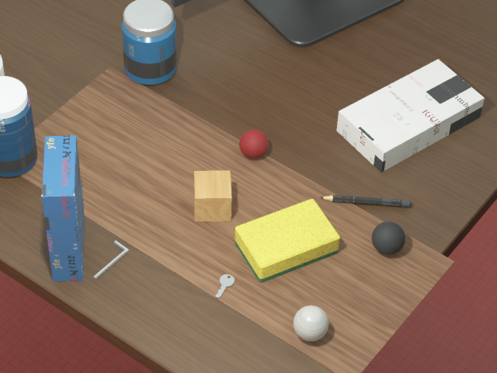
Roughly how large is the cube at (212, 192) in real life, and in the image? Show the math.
Physical span ≈ 6.5 cm
Opposite edges: (212, 171), (212, 221)
Span in the image = 221 − 171 = 50 px
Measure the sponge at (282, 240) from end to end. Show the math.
Physical span ≈ 11.9 cm
Opposite edges: (243, 256), (330, 223)
Span in the image = √((330 − 243)² + (256 − 223)²) = 93 px
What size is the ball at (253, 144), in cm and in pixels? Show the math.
Physical span ≈ 3.9 cm
Opposite edges: (239, 144), (268, 144)
Span in the image = 268 − 239 = 29 px
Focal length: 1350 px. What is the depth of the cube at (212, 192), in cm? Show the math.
Depth = focal length × physical span ÷ span in the image = 1350 × 6.5 ÷ 50 = 175.5 cm
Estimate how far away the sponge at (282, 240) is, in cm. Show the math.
Depth = focal length × physical span ÷ span in the image = 1350 × 11.9 ÷ 93 = 172.7 cm
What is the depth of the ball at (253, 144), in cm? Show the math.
Depth = focal length × physical span ÷ span in the image = 1350 × 3.9 ÷ 29 = 181.6 cm
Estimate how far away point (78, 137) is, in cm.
184.8
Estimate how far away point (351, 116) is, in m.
1.83
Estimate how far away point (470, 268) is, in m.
2.71
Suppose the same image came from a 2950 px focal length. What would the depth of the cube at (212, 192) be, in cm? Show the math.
Depth = focal length × physical span ÷ span in the image = 2950 × 6.5 ÷ 50 = 383.5 cm
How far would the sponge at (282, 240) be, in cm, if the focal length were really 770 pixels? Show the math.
Depth = focal length × physical span ÷ span in the image = 770 × 11.9 ÷ 93 = 98.5 cm
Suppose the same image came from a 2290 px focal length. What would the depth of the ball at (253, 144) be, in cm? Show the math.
Depth = focal length × physical span ÷ span in the image = 2290 × 3.9 ÷ 29 = 308.0 cm
